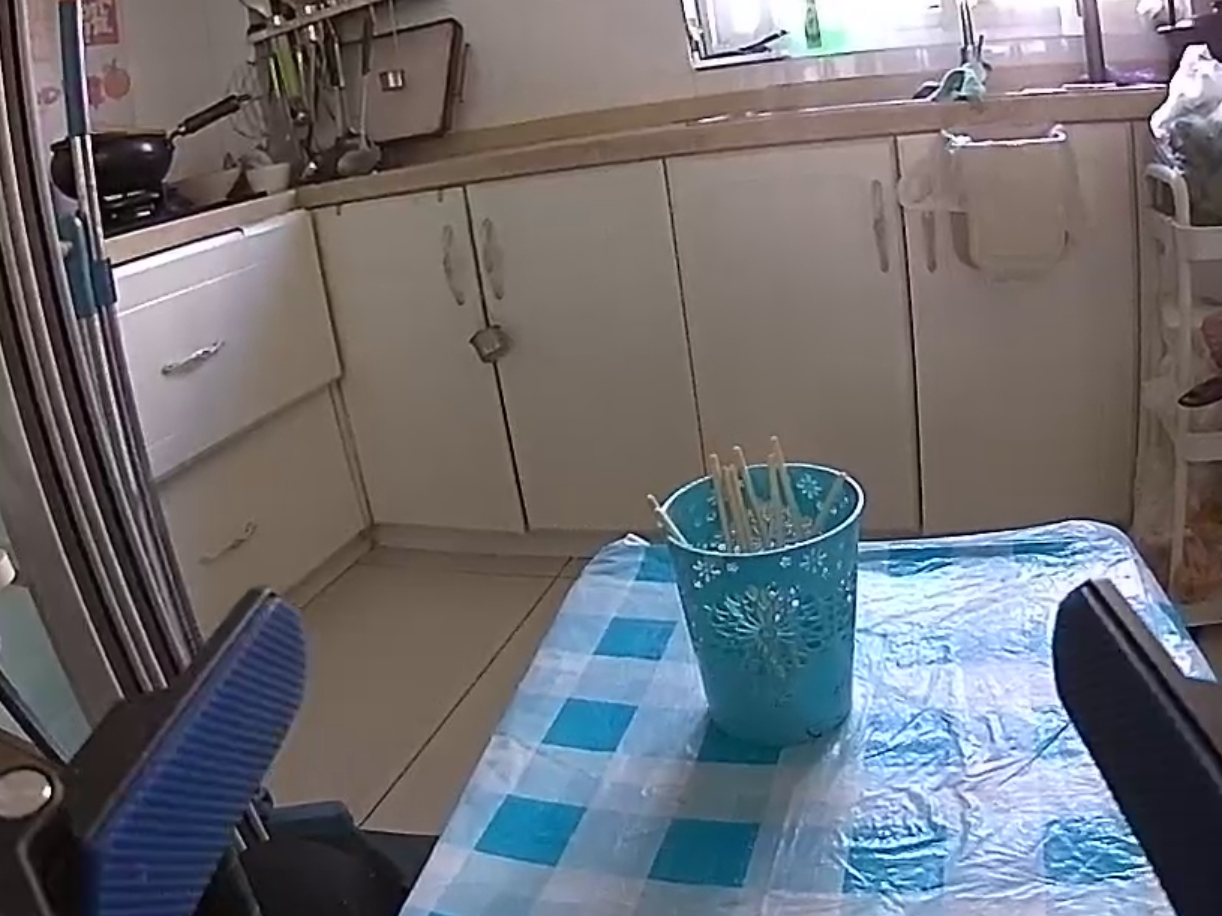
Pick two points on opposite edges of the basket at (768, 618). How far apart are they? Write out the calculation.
Actual size ≈ 10.8 cm
Opposite edges: (684, 612), (855, 612)
Size in pixels = 855 - 684 = 171 px
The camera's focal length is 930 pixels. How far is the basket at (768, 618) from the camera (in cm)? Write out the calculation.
Depth = focal length × actual size / size in pixels = 930 × 10.8 / 171 = 58.7 cm
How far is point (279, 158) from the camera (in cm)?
206.2
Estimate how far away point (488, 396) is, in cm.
166.7
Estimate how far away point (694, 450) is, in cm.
159.3
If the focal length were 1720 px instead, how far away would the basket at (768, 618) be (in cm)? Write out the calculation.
Depth = focal length × actual size / size in pixels = 1720 × 10.8 / 171 = 108.6 cm
